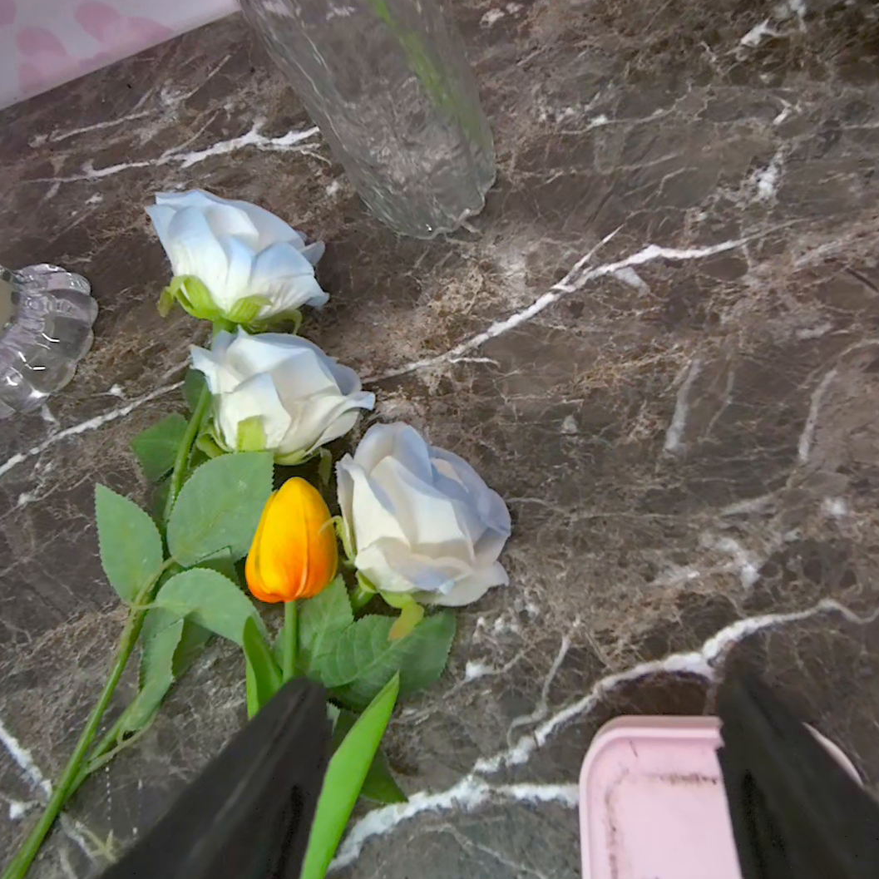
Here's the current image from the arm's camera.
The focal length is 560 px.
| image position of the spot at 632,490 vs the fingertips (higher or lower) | higher |
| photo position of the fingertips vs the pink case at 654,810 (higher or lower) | higher |
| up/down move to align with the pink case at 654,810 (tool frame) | down 106 millimetres |
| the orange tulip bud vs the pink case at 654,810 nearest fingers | the pink case |
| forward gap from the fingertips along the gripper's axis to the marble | 147 millimetres |
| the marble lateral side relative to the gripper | right |
